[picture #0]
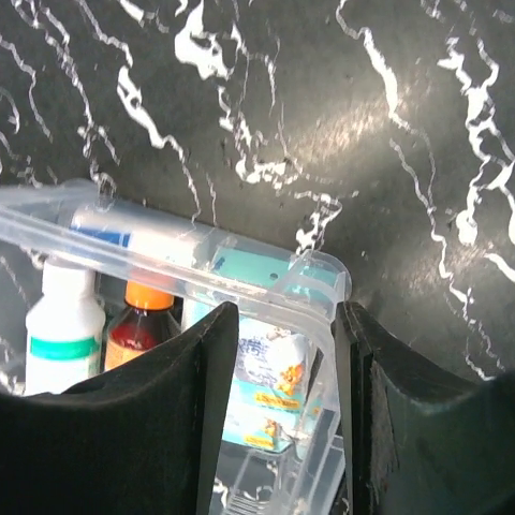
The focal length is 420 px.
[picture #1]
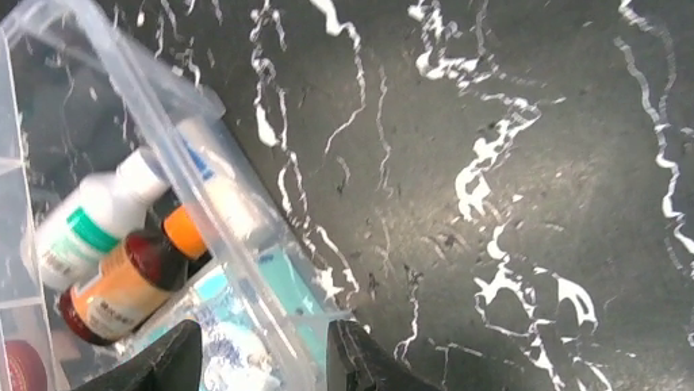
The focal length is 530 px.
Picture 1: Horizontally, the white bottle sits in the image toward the left.
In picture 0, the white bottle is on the left.
